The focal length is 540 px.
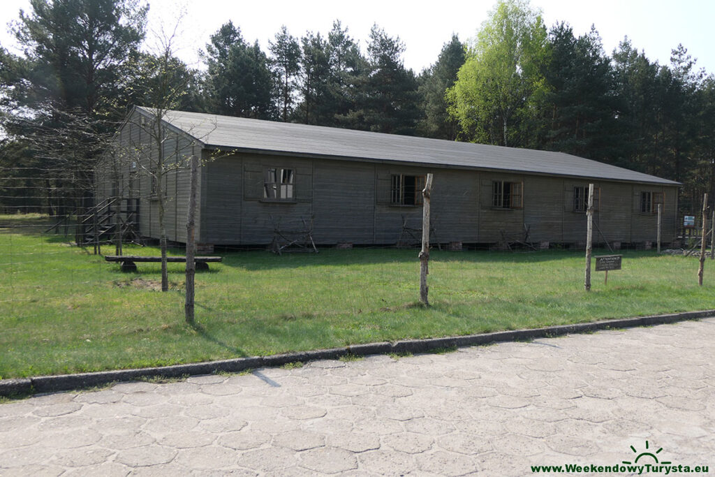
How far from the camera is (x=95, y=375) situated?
479 cm

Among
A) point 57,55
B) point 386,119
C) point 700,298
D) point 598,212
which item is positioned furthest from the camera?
point 386,119

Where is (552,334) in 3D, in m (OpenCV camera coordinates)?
(2.63, 1.29, 7.29)

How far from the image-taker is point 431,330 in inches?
266

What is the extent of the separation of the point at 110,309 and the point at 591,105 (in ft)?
133

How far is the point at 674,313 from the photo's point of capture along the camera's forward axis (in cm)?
876

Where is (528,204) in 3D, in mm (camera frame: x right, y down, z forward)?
(7415, -1450, 23359)

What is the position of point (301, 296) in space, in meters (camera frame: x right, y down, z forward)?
(-0.94, 0.97, 8.99)

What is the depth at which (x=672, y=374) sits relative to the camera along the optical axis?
5.45 metres

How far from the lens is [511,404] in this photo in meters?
4.50

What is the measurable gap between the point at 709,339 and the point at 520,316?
2.45 metres

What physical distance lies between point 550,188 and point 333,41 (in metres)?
31.7

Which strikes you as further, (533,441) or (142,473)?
(533,441)

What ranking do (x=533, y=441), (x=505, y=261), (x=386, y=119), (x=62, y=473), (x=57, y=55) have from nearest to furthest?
(x=62, y=473)
(x=533, y=441)
(x=505, y=261)
(x=57, y=55)
(x=386, y=119)

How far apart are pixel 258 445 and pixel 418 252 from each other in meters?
15.6

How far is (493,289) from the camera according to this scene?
10.5 metres

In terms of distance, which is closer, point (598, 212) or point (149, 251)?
point (149, 251)

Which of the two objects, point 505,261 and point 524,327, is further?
point 505,261

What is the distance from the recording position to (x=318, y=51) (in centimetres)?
4691

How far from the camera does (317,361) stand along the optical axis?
5727 mm

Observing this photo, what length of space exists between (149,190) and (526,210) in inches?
608

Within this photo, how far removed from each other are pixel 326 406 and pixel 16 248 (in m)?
16.4

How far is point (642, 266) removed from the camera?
16.7m
